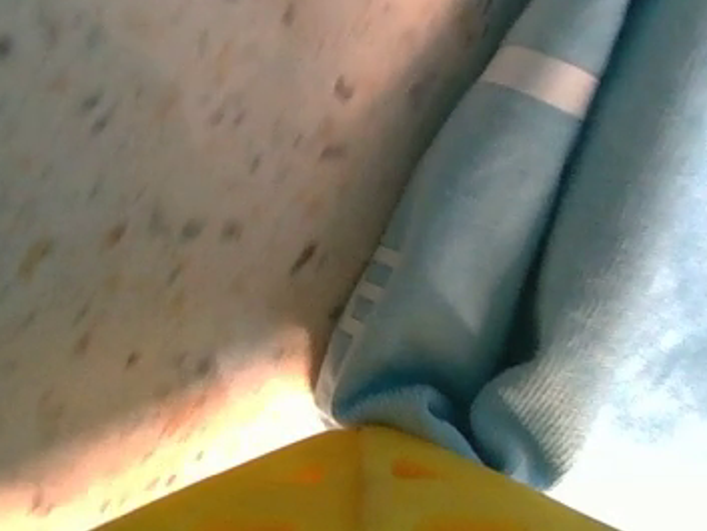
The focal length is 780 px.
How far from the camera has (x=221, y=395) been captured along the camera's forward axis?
3.90 inches

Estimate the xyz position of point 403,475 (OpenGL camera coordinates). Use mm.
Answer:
(5, -21, -80)

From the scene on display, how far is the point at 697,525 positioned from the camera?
0.17 meters

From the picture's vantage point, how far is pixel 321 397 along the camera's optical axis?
105 mm

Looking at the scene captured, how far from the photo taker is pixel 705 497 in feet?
0.53

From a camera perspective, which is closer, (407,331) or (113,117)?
(113,117)

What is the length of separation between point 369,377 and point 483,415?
0.61 inches

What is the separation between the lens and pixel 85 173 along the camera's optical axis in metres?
0.07

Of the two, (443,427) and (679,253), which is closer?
(443,427)

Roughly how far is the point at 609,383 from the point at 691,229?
3.0 centimetres

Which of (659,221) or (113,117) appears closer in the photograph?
(113,117)

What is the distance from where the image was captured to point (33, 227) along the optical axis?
0.07 meters

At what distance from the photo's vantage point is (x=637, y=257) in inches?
3.76

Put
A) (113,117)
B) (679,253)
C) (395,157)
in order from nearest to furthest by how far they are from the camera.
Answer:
(113,117) < (395,157) < (679,253)

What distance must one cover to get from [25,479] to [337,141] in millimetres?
51

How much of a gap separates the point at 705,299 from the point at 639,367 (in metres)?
0.02

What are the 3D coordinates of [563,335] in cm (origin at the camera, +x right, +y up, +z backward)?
(2.6, -0.8, -9.8)

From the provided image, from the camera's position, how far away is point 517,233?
0.309 feet

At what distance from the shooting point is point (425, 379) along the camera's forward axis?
0.10 meters

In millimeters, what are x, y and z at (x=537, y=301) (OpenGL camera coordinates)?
(23, -4, -100)

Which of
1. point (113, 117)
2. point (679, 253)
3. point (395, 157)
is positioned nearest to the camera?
point (113, 117)

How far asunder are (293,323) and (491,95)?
37 mm

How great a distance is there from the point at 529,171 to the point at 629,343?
1.10 inches
